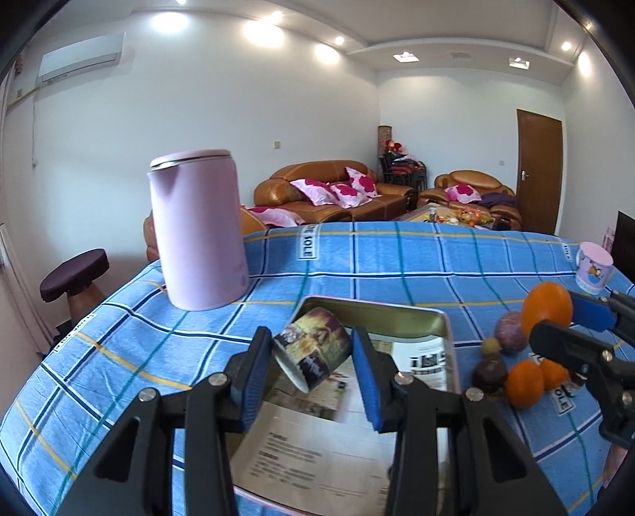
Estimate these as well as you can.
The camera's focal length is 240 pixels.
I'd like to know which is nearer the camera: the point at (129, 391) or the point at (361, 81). The point at (129, 391).
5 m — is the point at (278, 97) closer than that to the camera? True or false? True.
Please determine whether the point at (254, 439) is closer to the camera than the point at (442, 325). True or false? True.
